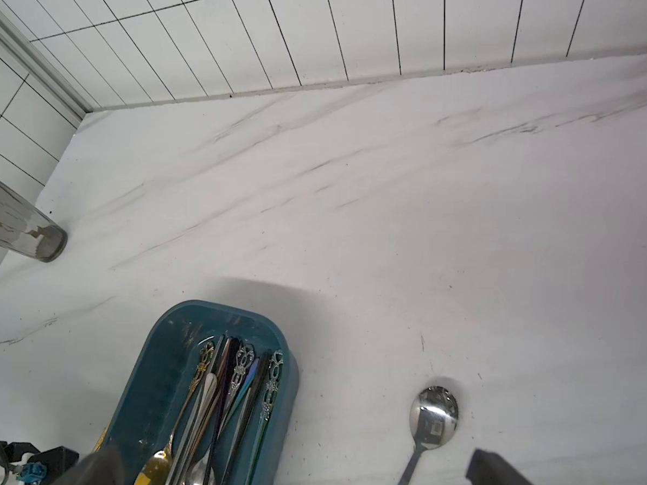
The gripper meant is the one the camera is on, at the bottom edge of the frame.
The left-right offset of the plain silver spoon at [435, 409] with respect to the end effector is 114 millimetres to the right.
Only counting the approach direction, the plain silver spoon at [435, 409] is forward of the fingertip plane by 152 millimetres.
